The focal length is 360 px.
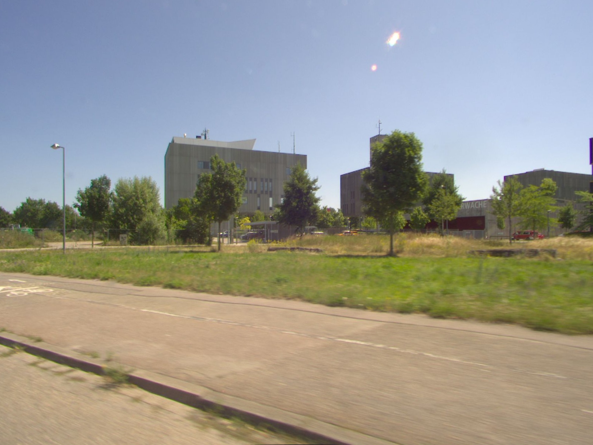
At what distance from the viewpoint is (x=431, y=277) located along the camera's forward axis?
10.3 metres

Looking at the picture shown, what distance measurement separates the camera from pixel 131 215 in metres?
46.6

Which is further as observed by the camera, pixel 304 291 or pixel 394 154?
pixel 394 154

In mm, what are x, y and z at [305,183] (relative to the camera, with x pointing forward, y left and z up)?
(41698, -1070, 4249)

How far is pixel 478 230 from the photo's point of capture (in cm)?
7576

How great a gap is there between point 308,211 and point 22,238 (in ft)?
103

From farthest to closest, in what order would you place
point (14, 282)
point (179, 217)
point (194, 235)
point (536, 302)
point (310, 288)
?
1. point (179, 217)
2. point (194, 235)
3. point (14, 282)
4. point (310, 288)
5. point (536, 302)

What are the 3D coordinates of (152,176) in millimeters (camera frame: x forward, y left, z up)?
(50650, 20146, 6166)

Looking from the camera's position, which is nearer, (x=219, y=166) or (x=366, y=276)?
(x=366, y=276)

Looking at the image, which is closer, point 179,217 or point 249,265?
point 249,265

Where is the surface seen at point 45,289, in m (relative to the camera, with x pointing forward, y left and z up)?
(8.74, 6.10, -1.55)

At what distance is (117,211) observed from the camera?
47.1 meters

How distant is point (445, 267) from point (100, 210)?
29502 mm

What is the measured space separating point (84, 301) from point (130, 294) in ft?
3.28

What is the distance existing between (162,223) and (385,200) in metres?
37.6

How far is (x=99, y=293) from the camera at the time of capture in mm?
8228

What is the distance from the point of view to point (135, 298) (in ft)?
24.8

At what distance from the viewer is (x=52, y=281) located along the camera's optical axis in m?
10.2

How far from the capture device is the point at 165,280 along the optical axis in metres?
9.22

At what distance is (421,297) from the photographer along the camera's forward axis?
7.17 meters

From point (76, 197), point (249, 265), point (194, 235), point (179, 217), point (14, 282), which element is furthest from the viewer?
point (179, 217)

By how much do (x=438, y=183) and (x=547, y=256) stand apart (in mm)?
35953

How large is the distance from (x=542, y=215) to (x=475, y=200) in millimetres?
34745
